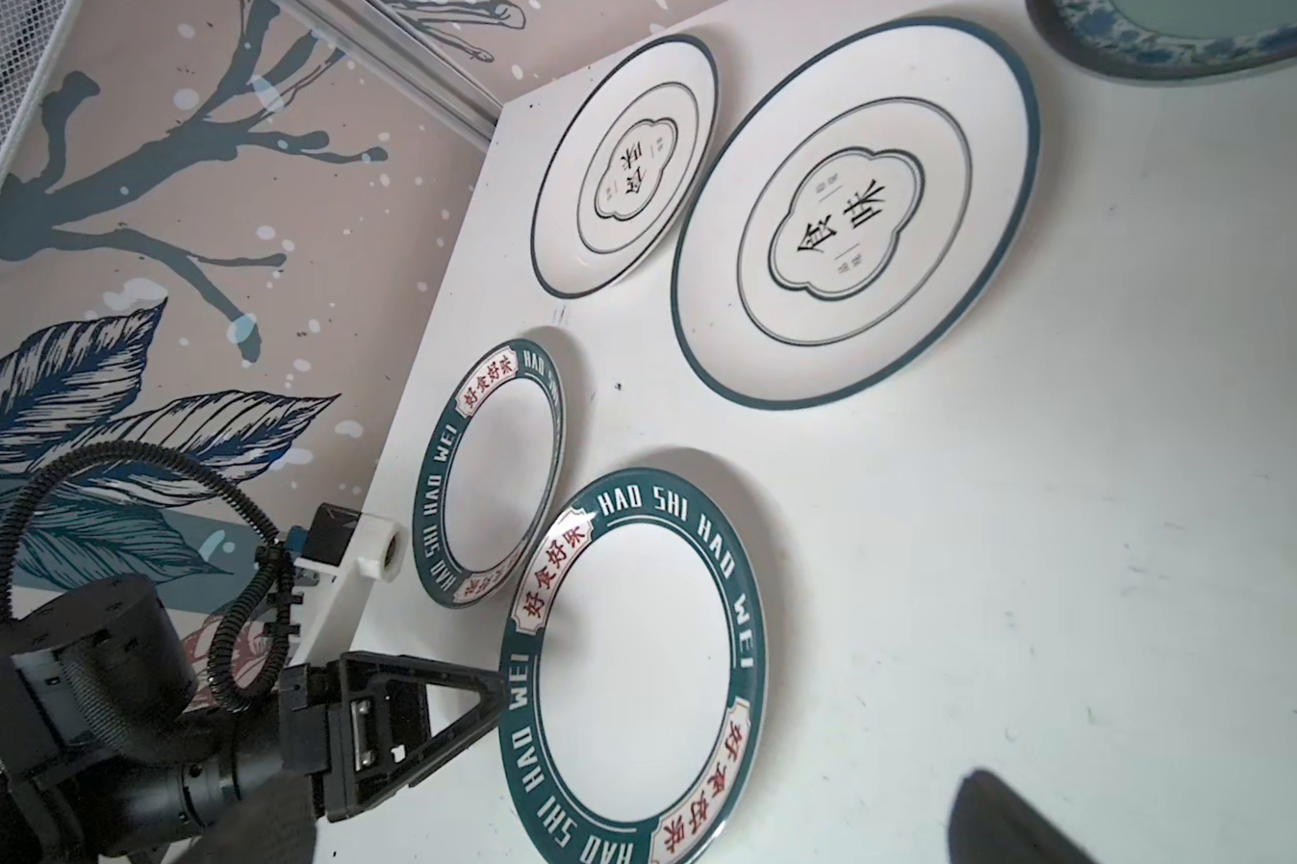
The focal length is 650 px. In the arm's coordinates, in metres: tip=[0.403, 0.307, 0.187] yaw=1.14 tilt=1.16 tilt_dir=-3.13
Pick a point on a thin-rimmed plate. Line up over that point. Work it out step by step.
Thin-rimmed plate: at (869, 184)
Going straight down, the gripper lands at: (1015, 808)
Gap right in the picture ≈ 0.008 m (measured in the arm's xy plane; from this camera angle, the point appears left of the landing spot)
Gap up in the picture ≈ 0.239 m
Picture right, in the arm's axes = (cos(yaw), sin(yaw)) = (cos(1.14), sin(1.14)) = (0.418, 0.909)
Picture up, in the arm's axes = (-sin(yaw), cos(yaw)) = (-0.909, 0.418)
Move = gap right × picture right + gap up × picture up = 0.008 × (0.418, 0.909) + 0.239 × (-0.909, 0.418) = (-0.214, 0.107) m
New position = tip + move = (0.403, 0.307) + (-0.214, 0.107) = (0.189, 0.414) m
Length of the move = √((-0.214)² + 0.107²) = 0.239 m
Already lined up (within 0.02 m)? 0.239 ≥ 0.02, so no
